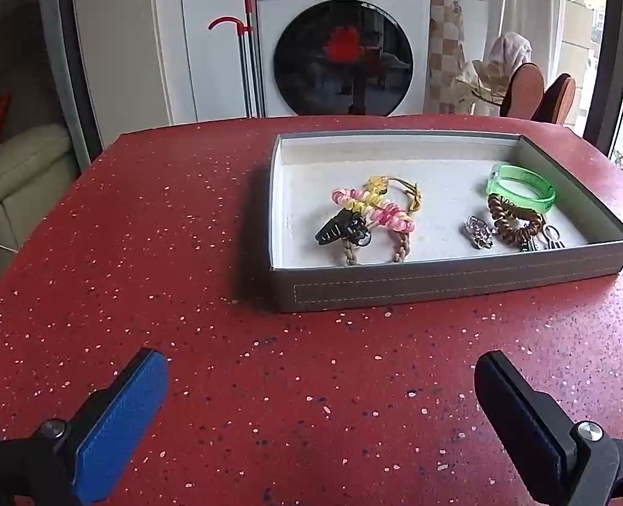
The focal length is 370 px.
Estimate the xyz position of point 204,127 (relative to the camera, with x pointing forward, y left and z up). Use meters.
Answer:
(0.495, 0.156, 0.180)

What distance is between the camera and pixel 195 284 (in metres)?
0.249

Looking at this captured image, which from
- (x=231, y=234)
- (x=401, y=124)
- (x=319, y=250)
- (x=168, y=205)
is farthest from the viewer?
(x=401, y=124)

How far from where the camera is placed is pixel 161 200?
341 mm

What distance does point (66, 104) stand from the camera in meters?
0.898

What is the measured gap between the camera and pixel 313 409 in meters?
0.175

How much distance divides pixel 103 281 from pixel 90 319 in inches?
1.52

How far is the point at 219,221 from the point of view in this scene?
308 mm

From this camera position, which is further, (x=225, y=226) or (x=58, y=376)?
(x=225, y=226)

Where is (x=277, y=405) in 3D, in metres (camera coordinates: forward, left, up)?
(0.177, 0.018, -0.078)

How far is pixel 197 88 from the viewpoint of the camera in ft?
3.938

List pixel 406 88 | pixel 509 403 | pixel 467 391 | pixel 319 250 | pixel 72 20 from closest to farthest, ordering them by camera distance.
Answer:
pixel 509 403 → pixel 467 391 → pixel 319 250 → pixel 72 20 → pixel 406 88

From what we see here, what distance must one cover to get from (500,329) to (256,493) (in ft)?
0.555

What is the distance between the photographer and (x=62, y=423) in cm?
6.6

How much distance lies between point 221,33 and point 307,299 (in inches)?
47.34

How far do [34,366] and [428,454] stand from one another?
9.79 inches

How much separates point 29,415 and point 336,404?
18.9 cm

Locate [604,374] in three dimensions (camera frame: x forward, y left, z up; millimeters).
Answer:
(166, -183, -78)

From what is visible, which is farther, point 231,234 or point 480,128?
point 480,128

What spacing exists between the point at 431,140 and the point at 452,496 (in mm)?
341

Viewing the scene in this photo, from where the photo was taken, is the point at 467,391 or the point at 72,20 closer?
the point at 467,391

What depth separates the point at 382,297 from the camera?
0.724ft

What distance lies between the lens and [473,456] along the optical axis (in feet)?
0.480
